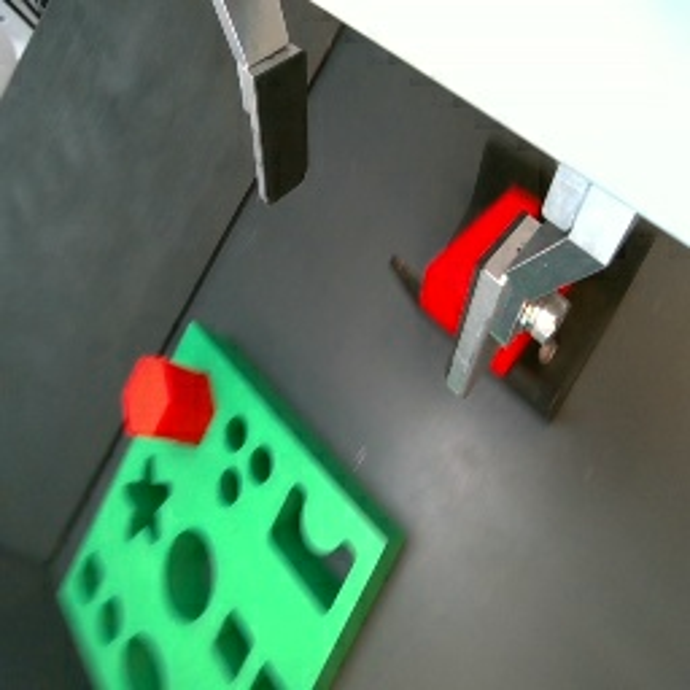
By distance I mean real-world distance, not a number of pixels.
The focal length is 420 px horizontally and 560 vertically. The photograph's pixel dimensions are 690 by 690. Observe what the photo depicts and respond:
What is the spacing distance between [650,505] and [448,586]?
5.30 inches

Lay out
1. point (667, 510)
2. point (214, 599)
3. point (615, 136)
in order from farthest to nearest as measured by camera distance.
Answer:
point (214, 599)
point (667, 510)
point (615, 136)

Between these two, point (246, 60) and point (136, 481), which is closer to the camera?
point (246, 60)

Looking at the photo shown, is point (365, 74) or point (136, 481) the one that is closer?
point (136, 481)

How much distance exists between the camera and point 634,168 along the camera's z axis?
0.064 metres

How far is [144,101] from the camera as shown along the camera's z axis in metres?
0.401

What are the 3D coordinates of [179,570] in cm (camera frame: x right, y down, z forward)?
(-13.5, 14.3, 36.0)

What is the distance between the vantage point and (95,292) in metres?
0.427

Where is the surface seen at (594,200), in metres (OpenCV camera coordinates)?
(0.052, -0.022, 0.084)

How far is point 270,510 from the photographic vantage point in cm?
31.6

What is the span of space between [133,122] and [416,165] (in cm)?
27.1

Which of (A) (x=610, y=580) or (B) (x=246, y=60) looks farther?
(A) (x=610, y=580)

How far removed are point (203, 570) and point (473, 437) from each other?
256 mm

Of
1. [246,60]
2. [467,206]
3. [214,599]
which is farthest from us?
[467,206]

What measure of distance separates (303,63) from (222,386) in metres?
0.246

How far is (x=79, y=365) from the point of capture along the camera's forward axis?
0.439m

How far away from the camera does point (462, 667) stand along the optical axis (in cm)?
28.9

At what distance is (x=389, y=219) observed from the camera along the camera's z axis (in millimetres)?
375

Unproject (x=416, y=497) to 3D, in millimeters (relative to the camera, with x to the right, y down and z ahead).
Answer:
(61, 86, 323)

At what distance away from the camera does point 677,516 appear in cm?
25.5

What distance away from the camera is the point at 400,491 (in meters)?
0.329

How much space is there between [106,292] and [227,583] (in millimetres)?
259
